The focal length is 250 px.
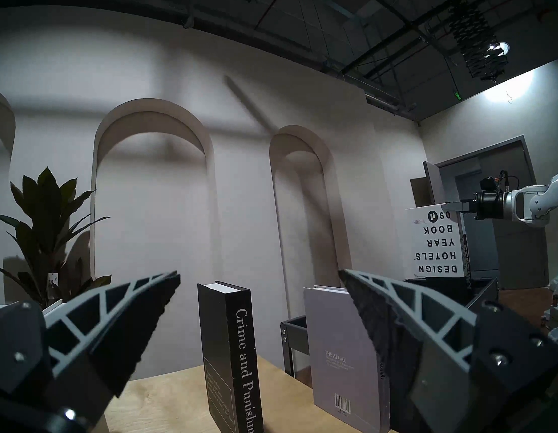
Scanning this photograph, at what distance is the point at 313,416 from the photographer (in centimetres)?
42.6

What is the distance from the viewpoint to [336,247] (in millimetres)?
2508

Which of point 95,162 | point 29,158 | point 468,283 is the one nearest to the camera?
point 468,283

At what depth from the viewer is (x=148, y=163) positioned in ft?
5.505

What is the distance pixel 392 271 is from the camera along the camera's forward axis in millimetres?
2676

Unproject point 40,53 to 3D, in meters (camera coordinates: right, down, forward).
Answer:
(-1.604, -1.088, 1.151)

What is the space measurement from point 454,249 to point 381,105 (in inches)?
141.23

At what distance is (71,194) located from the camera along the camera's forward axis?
102.9cm

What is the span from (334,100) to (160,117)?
189.1 cm

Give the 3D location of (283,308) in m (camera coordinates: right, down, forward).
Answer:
(0.039, 0.700, 1.860)

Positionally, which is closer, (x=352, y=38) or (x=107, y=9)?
(x=107, y=9)

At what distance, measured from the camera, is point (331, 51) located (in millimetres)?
4327

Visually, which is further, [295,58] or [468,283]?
[295,58]

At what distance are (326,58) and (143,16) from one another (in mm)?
2060

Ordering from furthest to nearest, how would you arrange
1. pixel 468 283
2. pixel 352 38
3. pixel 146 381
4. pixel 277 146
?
pixel 352 38 → pixel 277 146 → pixel 468 283 → pixel 146 381

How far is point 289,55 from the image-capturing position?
99.23 inches

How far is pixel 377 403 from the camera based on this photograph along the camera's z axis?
0.340m

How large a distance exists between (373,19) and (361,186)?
365.3cm

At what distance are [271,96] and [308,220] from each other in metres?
1.219

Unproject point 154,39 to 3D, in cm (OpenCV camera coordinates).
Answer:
(-96.5, -138.3, 164.4)

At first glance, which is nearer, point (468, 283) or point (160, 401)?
point (160, 401)

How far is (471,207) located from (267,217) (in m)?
1.439

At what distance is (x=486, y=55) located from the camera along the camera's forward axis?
1.571m
